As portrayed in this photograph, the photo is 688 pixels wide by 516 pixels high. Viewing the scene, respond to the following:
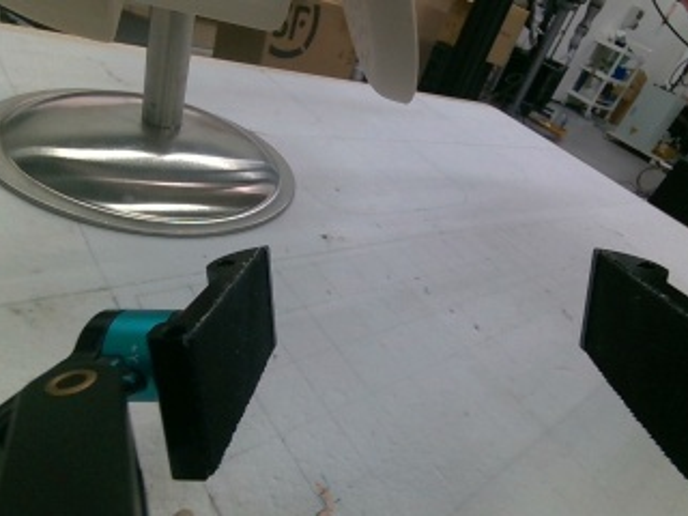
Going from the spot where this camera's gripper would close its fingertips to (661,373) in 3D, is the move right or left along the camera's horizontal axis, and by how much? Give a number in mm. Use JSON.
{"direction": "right", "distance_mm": 34}

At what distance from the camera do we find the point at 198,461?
2.86 inches

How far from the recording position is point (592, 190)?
1.657 ft

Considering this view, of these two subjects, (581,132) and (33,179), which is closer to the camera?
(33,179)

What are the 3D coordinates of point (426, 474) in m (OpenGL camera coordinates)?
(0.027, -0.071, -0.152)

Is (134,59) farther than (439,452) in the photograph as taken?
Yes

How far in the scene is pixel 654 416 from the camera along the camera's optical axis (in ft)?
0.251

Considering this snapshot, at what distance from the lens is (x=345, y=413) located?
161mm

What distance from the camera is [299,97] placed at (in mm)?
412

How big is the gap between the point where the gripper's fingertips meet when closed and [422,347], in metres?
0.096

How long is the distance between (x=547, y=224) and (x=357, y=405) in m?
0.273

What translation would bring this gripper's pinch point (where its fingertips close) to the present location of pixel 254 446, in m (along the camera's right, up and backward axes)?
(-0.046, -0.049, -0.030)

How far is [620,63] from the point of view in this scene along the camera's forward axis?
3748mm

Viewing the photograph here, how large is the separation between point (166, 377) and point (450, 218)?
0.271m

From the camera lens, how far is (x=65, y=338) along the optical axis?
15.3 cm

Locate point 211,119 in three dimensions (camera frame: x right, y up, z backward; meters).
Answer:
(-0.078, 0.082, -0.284)

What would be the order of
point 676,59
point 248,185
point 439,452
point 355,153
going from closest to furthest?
point 439,452, point 248,185, point 355,153, point 676,59

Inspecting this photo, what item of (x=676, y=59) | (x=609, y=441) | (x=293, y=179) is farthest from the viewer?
(x=676, y=59)

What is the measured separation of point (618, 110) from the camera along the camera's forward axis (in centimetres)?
388.8

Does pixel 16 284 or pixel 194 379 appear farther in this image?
pixel 16 284

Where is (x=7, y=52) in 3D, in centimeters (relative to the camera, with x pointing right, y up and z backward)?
(-20.2, 12.4, -29.9)

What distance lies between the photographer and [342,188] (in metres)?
0.300

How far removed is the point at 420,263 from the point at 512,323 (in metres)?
0.059

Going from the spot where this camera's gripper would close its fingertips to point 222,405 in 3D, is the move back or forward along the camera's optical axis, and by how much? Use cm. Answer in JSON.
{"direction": "back", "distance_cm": 3.4}

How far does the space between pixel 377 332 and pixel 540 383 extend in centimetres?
8.0

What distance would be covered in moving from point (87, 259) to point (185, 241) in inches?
1.52

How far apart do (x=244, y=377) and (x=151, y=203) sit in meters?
0.151
